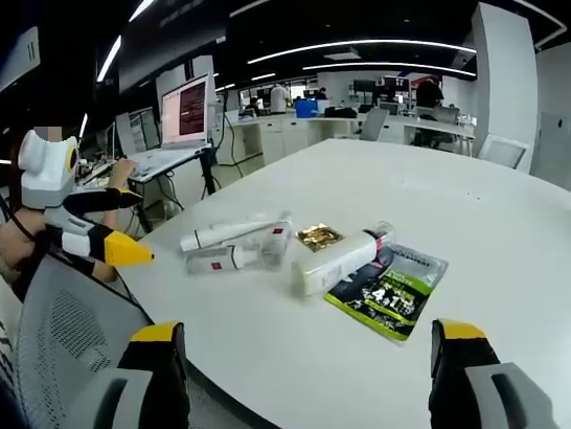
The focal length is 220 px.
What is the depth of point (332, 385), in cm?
16.9
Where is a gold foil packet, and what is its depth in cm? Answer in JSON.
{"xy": [317, 236], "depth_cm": 38.1}
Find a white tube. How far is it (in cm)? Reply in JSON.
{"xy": [317, 272], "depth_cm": 25.8}
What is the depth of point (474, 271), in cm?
26.4
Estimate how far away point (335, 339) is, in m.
0.215
